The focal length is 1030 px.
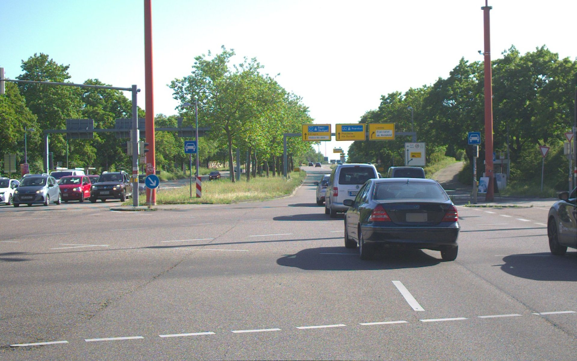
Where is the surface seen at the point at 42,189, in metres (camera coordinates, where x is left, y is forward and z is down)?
(11.83, 49.88, 0.64)

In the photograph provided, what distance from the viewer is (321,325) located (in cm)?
1063

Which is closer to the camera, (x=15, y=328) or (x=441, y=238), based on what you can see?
(x=15, y=328)

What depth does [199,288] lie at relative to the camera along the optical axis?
13583 millimetres

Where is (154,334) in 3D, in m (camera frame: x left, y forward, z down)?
(1.27, 9.93, 1.51)

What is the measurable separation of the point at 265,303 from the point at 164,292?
1.69 meters

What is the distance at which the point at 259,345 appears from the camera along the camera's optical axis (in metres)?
9.37

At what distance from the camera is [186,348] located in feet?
30.5

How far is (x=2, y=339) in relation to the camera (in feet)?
31.8

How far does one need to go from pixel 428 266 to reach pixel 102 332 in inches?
320

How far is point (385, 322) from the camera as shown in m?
10.7

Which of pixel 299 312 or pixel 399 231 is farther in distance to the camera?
pixel 399 231

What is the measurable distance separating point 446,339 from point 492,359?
3.03ft

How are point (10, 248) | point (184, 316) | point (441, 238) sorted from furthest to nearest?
point (10, 248) → point (441, 238) → point (184, 316)

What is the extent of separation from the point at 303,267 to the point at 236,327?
20.9 ft

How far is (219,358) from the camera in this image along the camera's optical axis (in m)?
8.71

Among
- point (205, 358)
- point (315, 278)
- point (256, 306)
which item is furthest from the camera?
point (315, 278)

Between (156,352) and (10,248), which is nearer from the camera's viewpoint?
(156,352)

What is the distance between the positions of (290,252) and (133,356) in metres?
10.6

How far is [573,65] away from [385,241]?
5783cm

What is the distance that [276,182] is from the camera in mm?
66390

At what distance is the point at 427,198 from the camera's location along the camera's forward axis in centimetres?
1700

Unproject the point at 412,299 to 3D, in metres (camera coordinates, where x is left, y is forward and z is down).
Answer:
(-1.53, 12.53, 1.48)
